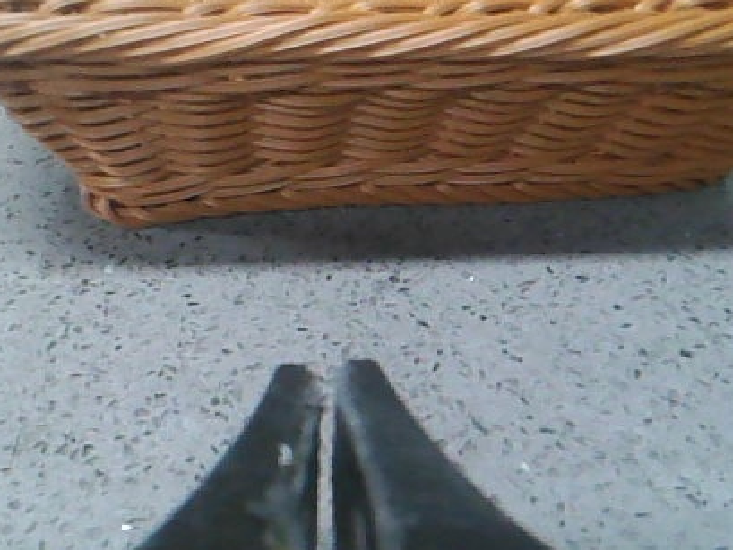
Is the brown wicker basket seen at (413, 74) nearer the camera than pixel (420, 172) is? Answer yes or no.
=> Yes.
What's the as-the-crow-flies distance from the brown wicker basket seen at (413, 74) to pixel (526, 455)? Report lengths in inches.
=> 3.1 in.
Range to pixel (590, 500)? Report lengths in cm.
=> 16.7 cm.
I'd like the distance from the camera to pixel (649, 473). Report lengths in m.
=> 0.173 m.
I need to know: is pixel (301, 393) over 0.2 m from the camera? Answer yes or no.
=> No.
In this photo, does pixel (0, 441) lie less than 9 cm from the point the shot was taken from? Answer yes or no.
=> No.
